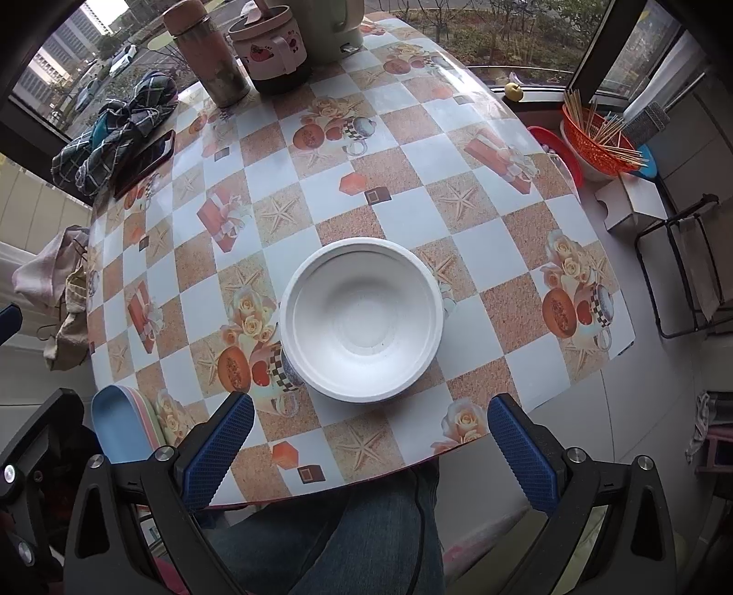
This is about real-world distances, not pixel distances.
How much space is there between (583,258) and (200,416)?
46.6 cm

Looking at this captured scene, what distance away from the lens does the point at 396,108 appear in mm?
300

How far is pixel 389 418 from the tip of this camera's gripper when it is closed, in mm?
135

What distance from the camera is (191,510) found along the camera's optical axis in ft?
0.17

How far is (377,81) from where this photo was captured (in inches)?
12.28

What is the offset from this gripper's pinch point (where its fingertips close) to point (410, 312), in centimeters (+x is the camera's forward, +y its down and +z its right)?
(11.1, -3.7, 3.4)

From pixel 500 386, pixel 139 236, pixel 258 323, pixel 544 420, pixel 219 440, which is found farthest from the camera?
pixel 544 420

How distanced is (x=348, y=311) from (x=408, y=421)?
117 mm

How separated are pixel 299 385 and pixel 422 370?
125mm

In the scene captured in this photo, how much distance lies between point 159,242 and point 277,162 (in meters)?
0.20

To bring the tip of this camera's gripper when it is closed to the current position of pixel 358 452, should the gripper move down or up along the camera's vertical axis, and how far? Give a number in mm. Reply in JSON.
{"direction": "down", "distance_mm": 96}

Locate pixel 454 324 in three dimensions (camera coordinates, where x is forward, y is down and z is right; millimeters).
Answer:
(257, 11, 80)

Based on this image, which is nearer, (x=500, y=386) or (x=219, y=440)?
(x=219, y=440)

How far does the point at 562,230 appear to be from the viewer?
25.0cm

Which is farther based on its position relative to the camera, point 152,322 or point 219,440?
point 152,322

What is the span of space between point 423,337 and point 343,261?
0.09m

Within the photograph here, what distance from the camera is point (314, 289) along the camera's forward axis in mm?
242

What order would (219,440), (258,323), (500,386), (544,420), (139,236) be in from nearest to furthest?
(219,440), (500,386), (258,323), (139,236), (544,420)

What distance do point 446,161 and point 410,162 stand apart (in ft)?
0.14

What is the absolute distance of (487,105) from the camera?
284mm

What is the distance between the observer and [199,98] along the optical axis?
354mm

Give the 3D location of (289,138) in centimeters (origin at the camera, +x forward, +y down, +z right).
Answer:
(30.7, -22.8, -10.4)

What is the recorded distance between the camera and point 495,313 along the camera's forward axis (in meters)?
0.25

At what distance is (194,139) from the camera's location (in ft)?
1.08

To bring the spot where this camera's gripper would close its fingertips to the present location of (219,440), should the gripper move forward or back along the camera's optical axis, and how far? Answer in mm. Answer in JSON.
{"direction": "back", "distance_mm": 52}

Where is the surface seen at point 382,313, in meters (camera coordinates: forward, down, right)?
(0.262, 0.000, 0.012)

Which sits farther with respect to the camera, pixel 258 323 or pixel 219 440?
pixel 258 323
